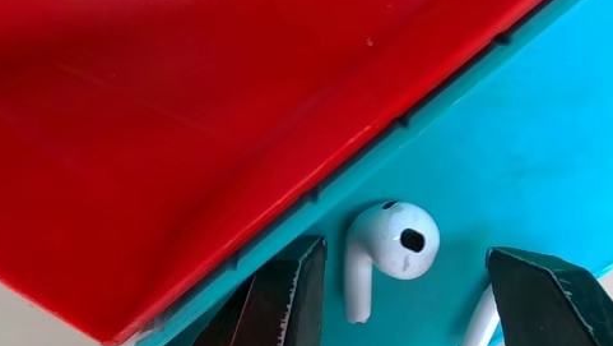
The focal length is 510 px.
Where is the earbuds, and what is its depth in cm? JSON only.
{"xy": [391, 243], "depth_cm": 9.2}
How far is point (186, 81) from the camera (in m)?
0.090
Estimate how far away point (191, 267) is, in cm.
7.5
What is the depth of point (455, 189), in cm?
10.0
